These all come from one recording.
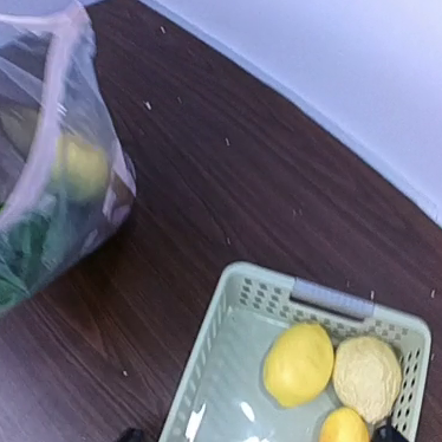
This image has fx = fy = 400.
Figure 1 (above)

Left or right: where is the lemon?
right
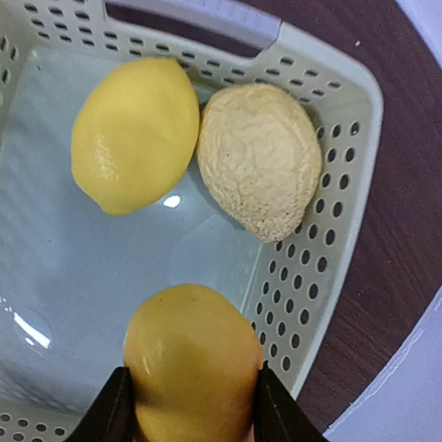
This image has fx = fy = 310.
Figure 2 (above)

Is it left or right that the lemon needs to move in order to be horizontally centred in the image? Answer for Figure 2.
right
